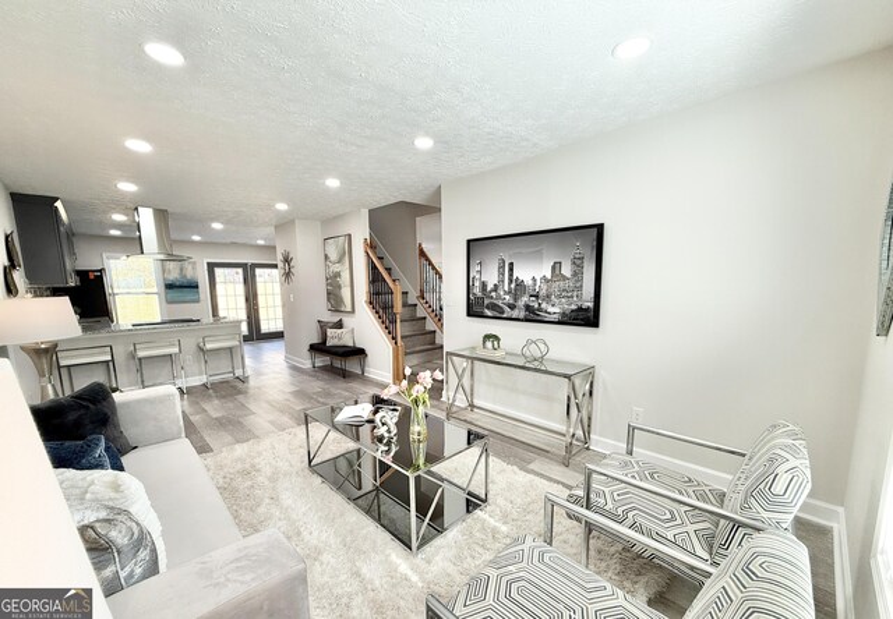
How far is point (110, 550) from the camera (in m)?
0.988
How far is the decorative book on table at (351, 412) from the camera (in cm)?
252.0
